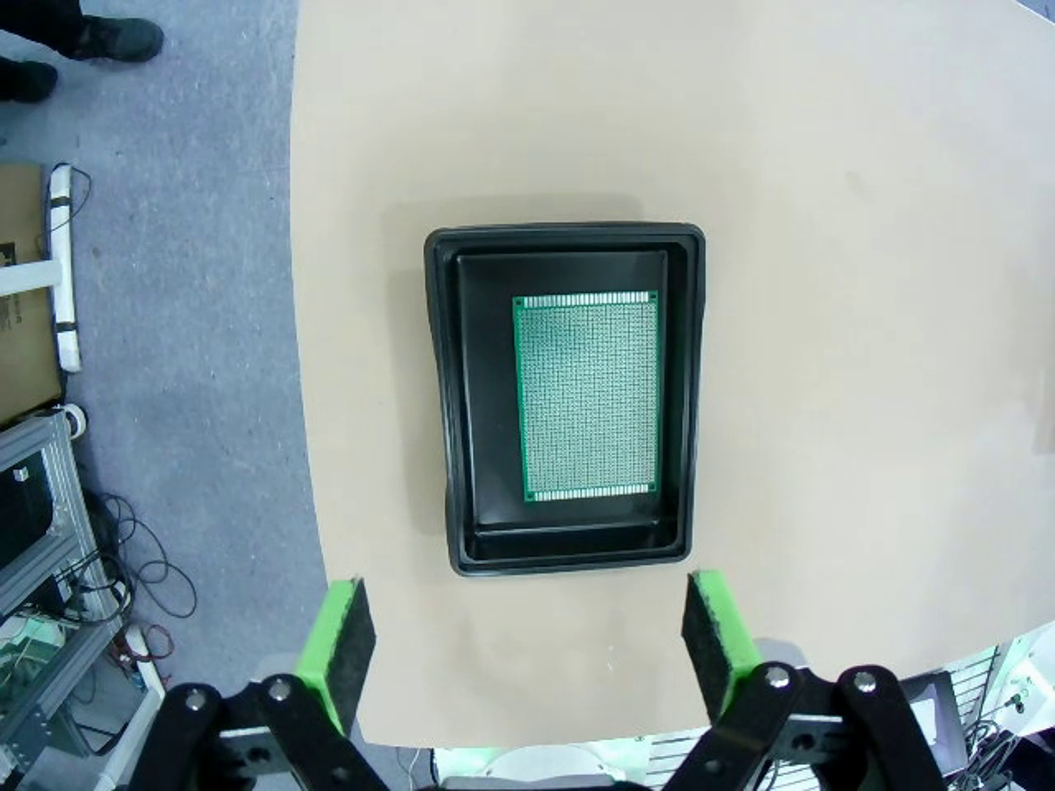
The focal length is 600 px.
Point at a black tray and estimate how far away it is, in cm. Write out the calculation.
Position in the image: (482, 271)
Edges: (442, 402), (696, 392)
Apparent size = sqrt((696 - 442)**2 + (402 - 392)**2) = 254 px
Actual size ~ 13.0 cm
Distance = focal length * actual size / apparent size = 600 * 13.0 / 254 = 30.7 cm
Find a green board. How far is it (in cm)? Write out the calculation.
Position in the image: (587, 346)
Edges: (585, 293), (594, 497)
Apparent size = sqrt((594 - 585)**2 + (497 - 293)**2) = 204 px
Actual size ~ 11.9 cm
Distance = focal length * actual size / apparent size = 600 * 11.9 / 204 = 35.0 cm
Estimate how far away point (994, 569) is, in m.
0.40
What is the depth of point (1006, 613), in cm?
42.4
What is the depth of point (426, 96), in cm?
28.1
